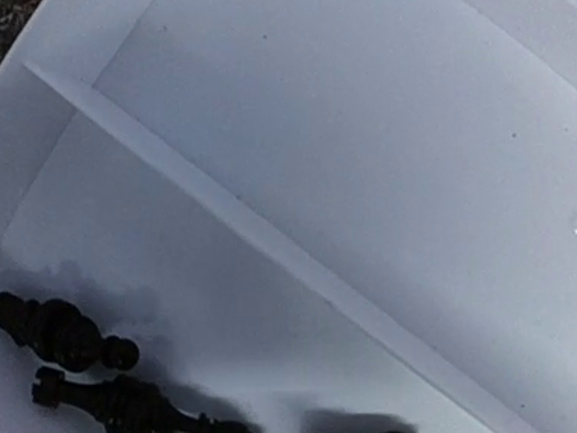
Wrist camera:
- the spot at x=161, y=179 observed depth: 13.6 centimeters
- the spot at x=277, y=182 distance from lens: 13.2 centimeters
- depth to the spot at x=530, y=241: 12.2 centimeters
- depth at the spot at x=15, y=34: 14.6 centimeters
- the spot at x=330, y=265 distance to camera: 13.0 centimeters
